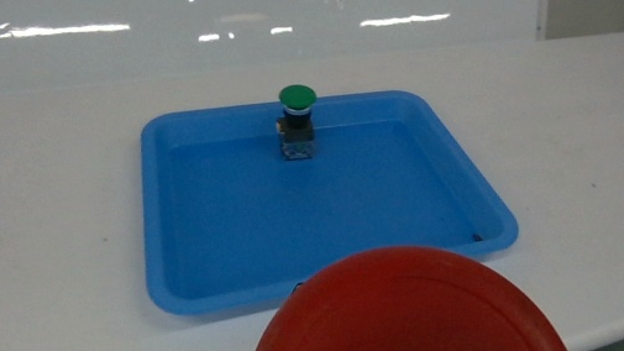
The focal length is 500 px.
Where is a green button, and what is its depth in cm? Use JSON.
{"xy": [295, 97], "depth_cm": 50.4}
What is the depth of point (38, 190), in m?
0.49
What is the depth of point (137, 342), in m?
0.38
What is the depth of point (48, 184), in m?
0.49
